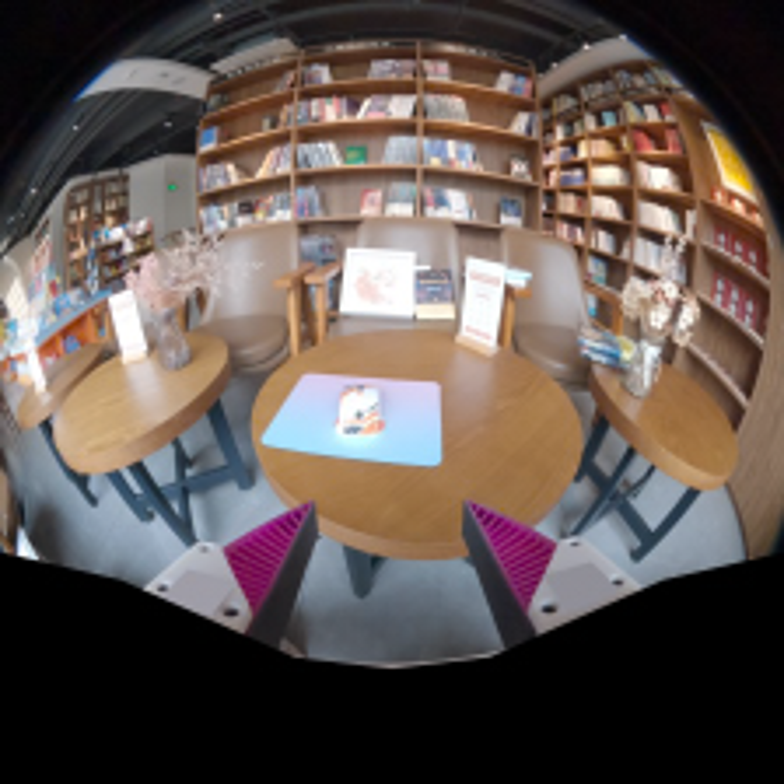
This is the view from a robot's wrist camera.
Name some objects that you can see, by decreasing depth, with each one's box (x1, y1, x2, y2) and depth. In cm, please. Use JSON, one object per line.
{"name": "brown leather chair", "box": [196, 224, 315, 374], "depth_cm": 121.7}
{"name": "brown leather chair", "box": [500, 228, 592, 388], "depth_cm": 121.4}
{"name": "brown leather chair", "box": [304, 217, 462, 343], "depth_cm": 117.2}
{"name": "white framed picture", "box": [340, 248, 416, 318], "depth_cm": 116.6}
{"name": "dark book", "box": [416, 270, 455, 318], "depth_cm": 115.0}
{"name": "white sign stand", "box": [455, 256, 508, 357], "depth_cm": 63.3}
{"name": "glass vase", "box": [154, 308, 192, 371], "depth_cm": 57.2}
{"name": "glass vase", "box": [623, 336, 665, 399], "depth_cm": 50.7}
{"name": "blue pink mouse pad", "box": [262, 374, 441, 466], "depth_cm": 45.7}
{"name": "small round wooden table", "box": [252, 329, 581, 595], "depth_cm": 43.1}

